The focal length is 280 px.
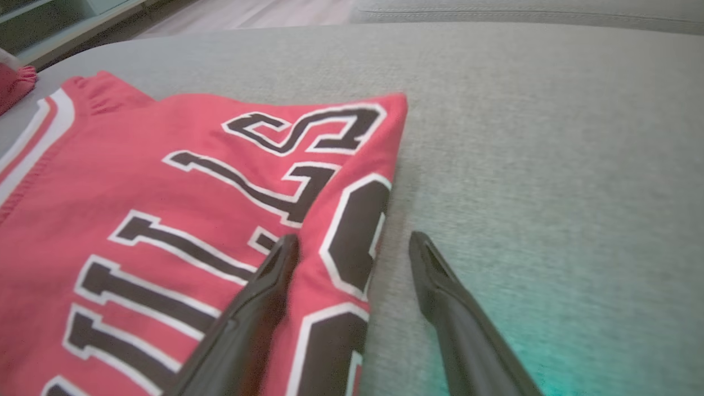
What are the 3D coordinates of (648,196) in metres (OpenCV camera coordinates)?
(0.116, -0.001, 0.105)

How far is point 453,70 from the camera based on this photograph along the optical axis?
18.5 centimetres

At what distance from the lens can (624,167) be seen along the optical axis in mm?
115

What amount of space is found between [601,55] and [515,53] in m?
0.054

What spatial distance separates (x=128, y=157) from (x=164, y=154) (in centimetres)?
1.5

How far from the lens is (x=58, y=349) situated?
0.240 ft

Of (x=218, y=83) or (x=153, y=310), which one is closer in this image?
(x=153, y=310)

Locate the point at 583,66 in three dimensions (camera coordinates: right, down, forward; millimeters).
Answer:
(144, -82, 174)

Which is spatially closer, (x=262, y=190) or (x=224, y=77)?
(x=262, y=190)

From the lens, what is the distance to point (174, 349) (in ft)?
0.239

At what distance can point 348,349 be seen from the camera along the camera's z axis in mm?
72

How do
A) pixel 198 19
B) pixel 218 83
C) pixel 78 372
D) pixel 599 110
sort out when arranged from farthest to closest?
pixel 198 19, pixel 218 83, pixel 599 110, pixel 78 372

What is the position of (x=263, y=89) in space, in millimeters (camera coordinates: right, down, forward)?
(-63, -76, 202)

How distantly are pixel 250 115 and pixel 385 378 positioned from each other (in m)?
0.123

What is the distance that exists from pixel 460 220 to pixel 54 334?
0.139 metres

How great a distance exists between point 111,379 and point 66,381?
0.046 ft

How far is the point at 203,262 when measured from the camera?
0.089 m

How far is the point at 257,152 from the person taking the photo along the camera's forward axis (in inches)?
4.77

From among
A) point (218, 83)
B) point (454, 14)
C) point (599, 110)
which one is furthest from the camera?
point (454, 14)

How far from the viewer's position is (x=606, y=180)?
112 mm

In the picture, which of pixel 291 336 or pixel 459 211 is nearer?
pixel 291 336

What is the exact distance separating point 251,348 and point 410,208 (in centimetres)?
7.7

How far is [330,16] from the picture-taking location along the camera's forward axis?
150.0 centimetres
